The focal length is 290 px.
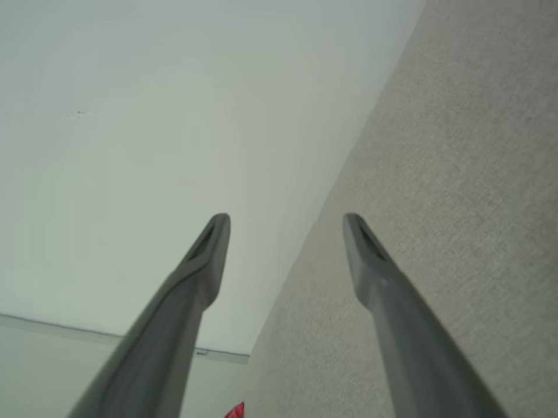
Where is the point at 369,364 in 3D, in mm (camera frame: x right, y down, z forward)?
(76, 131, 235)

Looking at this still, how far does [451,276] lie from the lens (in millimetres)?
183

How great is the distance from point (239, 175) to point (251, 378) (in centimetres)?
44.3

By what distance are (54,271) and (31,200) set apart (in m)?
0.253

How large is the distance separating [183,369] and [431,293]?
18.1cm

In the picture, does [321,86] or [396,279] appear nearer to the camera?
[396,279]

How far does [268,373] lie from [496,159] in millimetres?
471

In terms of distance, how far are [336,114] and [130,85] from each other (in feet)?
1.333

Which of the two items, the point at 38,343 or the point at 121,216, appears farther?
the point at 38,343

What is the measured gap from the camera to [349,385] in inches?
10.00

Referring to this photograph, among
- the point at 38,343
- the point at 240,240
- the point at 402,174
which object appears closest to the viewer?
the point at 402,174

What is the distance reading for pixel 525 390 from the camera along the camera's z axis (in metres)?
0.130

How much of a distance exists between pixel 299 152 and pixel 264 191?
12.6cm

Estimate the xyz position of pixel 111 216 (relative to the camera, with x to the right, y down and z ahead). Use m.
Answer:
(-0.421, 0.020, 0.714)

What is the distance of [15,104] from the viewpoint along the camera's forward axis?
22.05 inches

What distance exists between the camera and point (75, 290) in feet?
2.834

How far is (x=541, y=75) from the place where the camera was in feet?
0.518

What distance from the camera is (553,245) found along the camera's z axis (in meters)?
0.133

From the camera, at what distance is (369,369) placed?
9.24 inches

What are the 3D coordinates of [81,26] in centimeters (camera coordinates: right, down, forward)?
(-35.2, -32.4, 48.7)

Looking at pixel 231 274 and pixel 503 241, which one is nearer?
pixel 503 241

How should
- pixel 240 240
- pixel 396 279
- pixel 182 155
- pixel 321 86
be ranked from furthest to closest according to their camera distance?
1. pixel 240 240
2. pixel 182 155
3. pixel 321 86
4. pixel 396 279

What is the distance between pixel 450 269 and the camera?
18.5 centimetres
